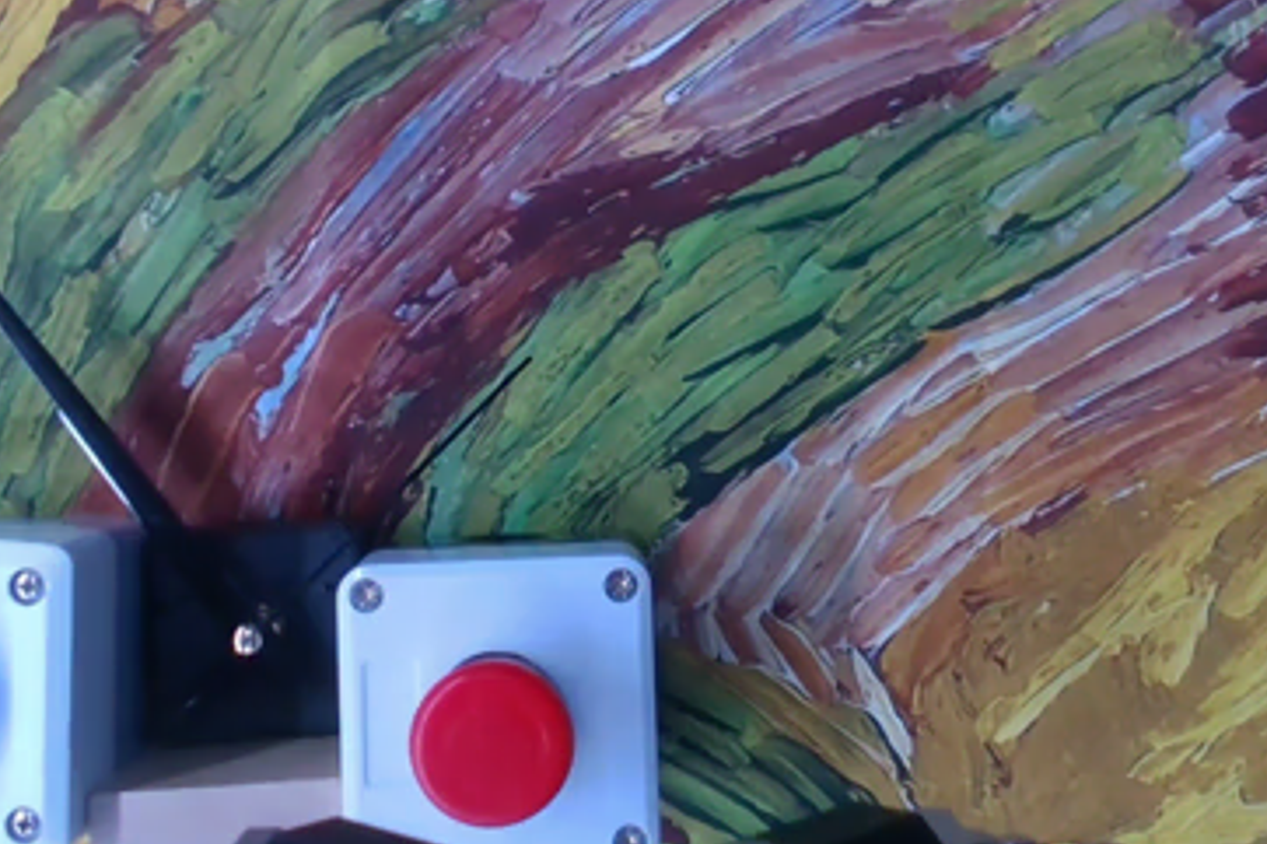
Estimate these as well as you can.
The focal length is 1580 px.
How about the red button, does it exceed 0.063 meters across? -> no
